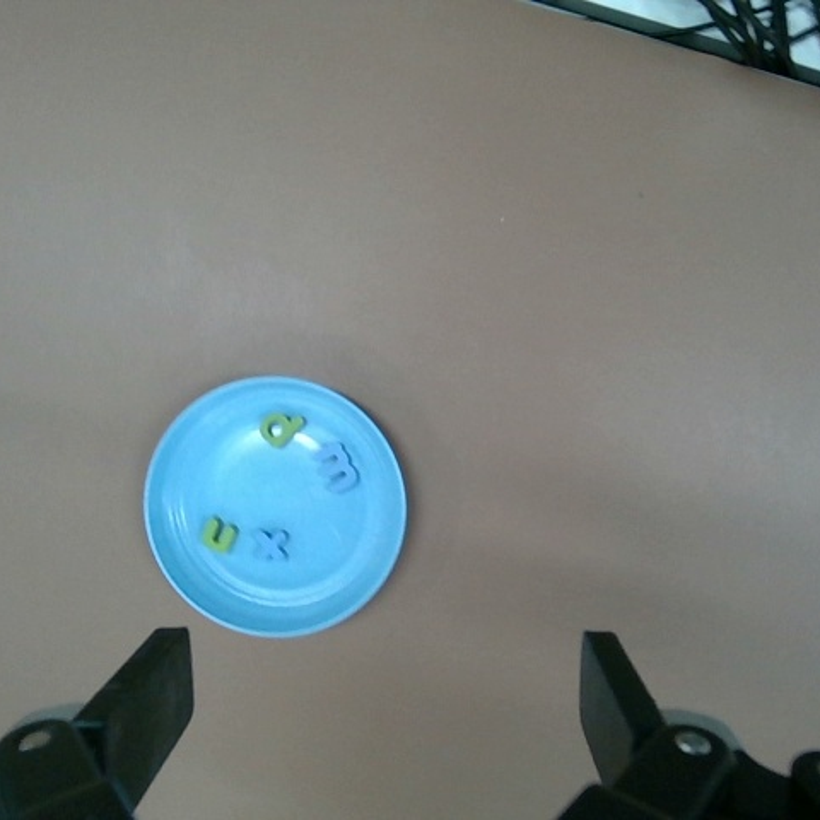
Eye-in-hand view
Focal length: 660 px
Q: lateral offset of the sky blue plate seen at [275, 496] from the end effector's fingertips. Around 11.0cm to the left.
How far ahead of the fingertips is the sky blue plate, measured along the gripper's pointing direction? 35.7cm from the fingertips.
